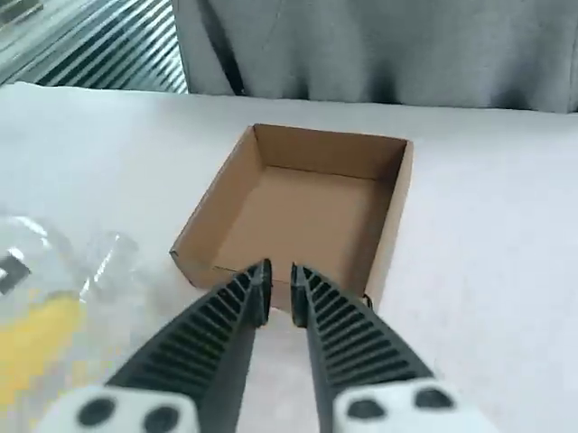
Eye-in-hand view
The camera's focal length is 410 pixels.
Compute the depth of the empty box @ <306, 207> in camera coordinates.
15.6 in
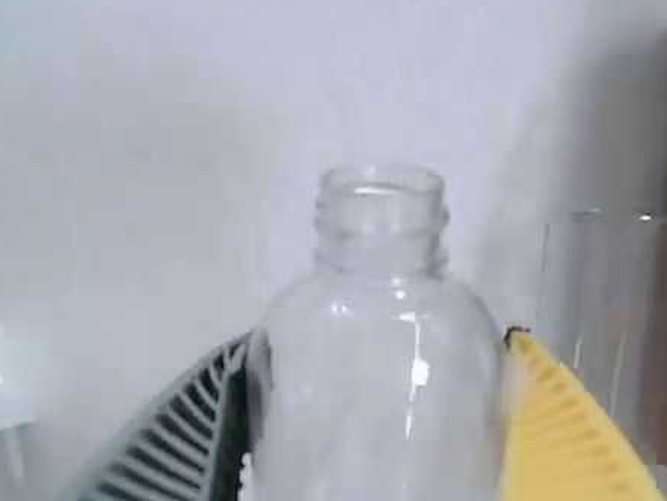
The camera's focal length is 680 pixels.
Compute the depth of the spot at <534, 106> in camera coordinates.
9.4 in
